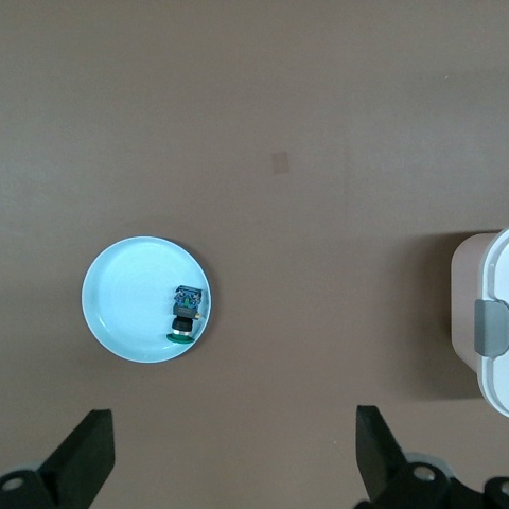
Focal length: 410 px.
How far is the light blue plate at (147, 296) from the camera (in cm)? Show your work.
Real size ≈ 18.6 cm
Opposite edges: (82, 300), (211, 300)
Size in the image = 211 − 82 = 129 px
Depth = focal length × real size ÷ size in the image = 410 × 18.6 ÷ 129 = 59.1 cm
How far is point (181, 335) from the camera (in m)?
0.584
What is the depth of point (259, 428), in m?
0.629
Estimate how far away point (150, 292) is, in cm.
60.3
